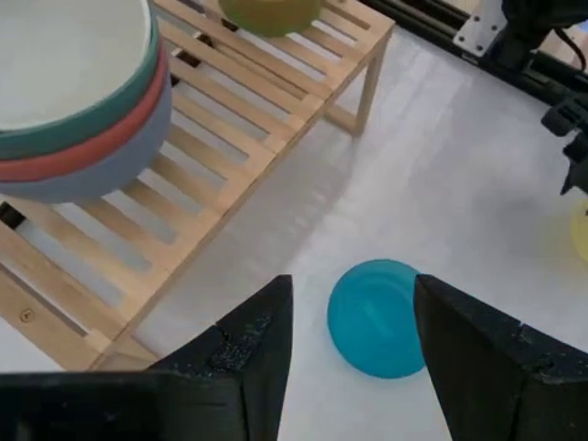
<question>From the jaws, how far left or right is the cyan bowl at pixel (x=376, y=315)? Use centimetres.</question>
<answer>6 right</answer>
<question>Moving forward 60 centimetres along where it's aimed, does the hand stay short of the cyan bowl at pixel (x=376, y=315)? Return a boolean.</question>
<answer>False</answer>
